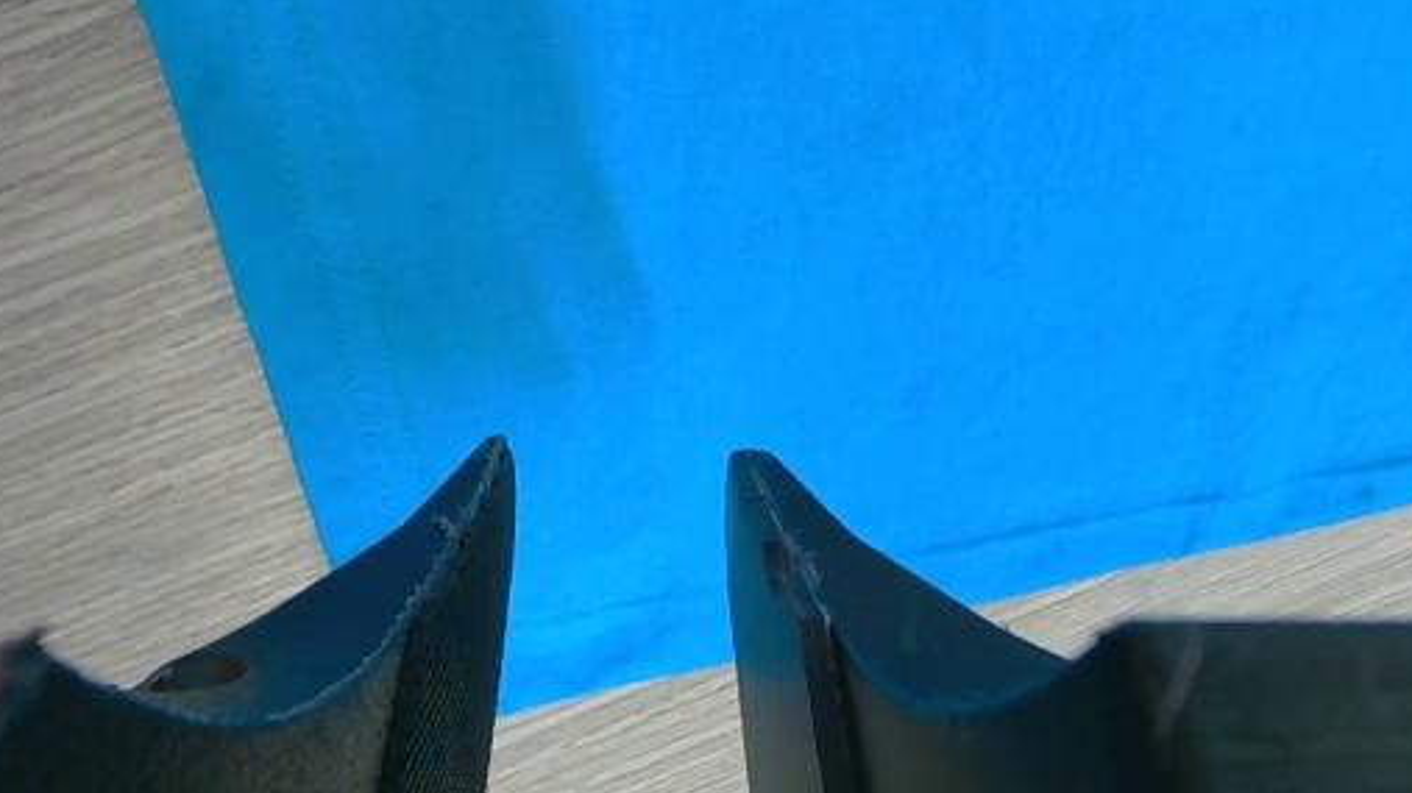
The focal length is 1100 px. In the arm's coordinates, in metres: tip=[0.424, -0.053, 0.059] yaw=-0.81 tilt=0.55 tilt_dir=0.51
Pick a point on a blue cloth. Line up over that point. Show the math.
Blue cloth: at (967, 87)
Spot straight below the gripper: (592, 354)
Error right in the picture ≈ 0.063 m
Error up in the picture ≈ 0.045 m
Picture right, in the arm's axes = (cos(yaw), sin(yaw)) = (cos(-0.81), sin(-0.81)) = (0.689, -0.724)
Picture up, in the arm's axes = (-sin(yaw), cos(yaw)) = (0.724, 0.689)
Move = error right × picture right + error up × picture up = 0.063 × (0.689, -0.724) + 0.045 × (0.724, 0.689) = (0.076, -0.015) m
New position = tip + move = (0.424, -0.053) + (0.076, -0.015) = (0.500, -0.068) m
Length of the move = √(0.076² + (-0.015)²) = 0.077 m
Lined up to begin with (within 0.02 m)? 0.077 ≥ 0.02, so no
